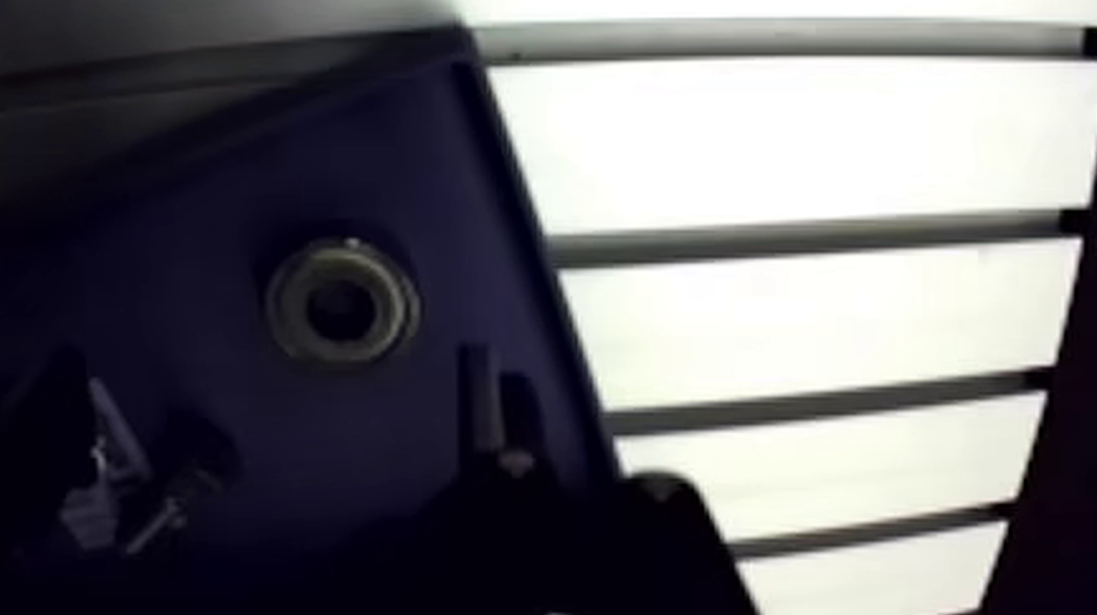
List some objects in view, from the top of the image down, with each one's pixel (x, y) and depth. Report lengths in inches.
1. small metal part: [343, 302], 8.7 in
2. small metal part: [485, 421], 5.6 in

